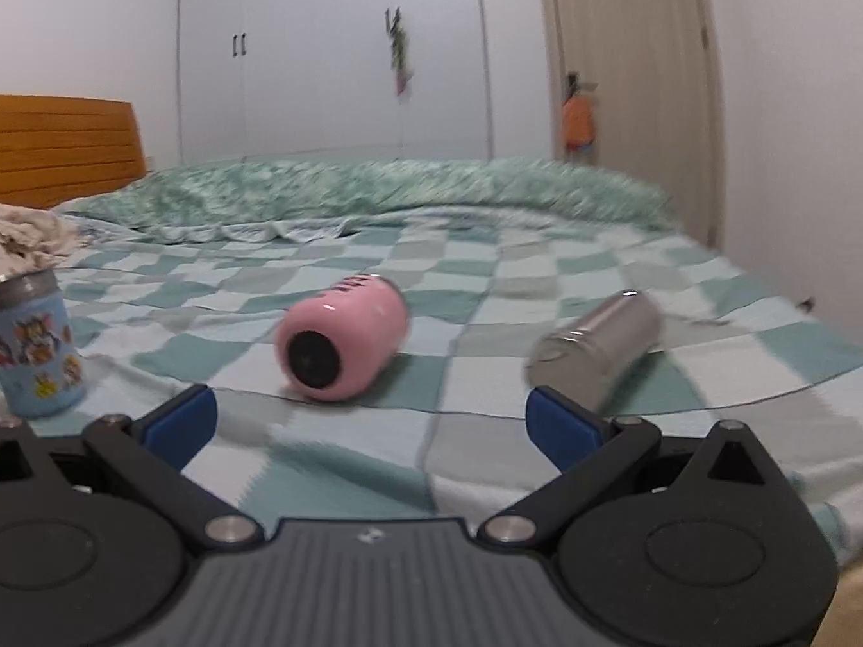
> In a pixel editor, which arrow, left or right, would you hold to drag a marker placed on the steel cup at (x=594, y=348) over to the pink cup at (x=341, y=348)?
left
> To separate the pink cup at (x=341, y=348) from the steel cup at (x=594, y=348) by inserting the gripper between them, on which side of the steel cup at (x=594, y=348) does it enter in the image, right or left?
left
